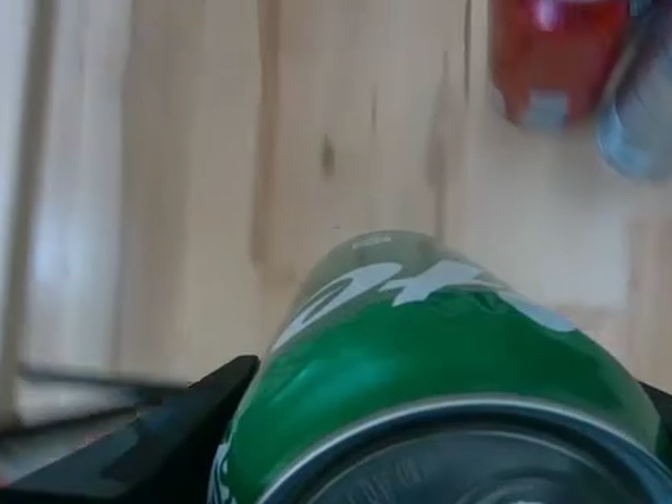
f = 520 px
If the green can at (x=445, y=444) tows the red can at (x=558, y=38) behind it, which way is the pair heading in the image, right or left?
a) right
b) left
b
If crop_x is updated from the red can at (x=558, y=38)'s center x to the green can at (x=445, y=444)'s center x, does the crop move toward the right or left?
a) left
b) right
a
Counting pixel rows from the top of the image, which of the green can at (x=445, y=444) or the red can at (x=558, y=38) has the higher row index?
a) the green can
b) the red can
a
